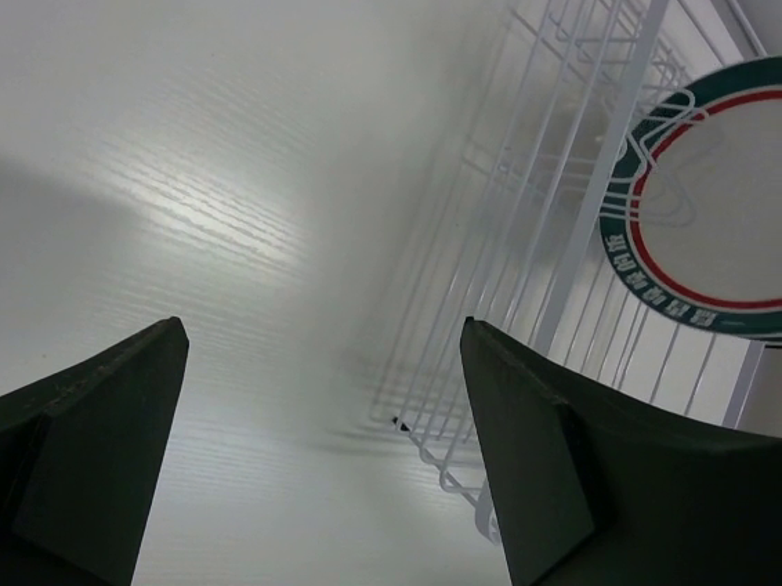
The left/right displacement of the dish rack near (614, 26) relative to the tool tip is 0.231m to the right.
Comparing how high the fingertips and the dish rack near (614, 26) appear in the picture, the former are lower.
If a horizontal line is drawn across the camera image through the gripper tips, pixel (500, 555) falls below it.
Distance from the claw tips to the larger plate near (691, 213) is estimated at 0.392m.
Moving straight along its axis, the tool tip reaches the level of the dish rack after 0.350m.
